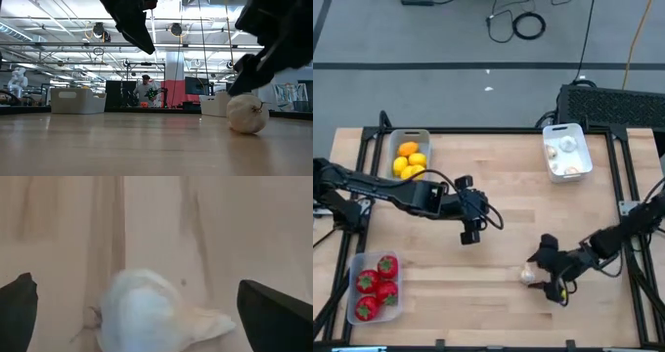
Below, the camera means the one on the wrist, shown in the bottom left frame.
How far is the whitish garlic bulb at (145, 319) from the end of the gripper fingers, in metres?
0.029 m.
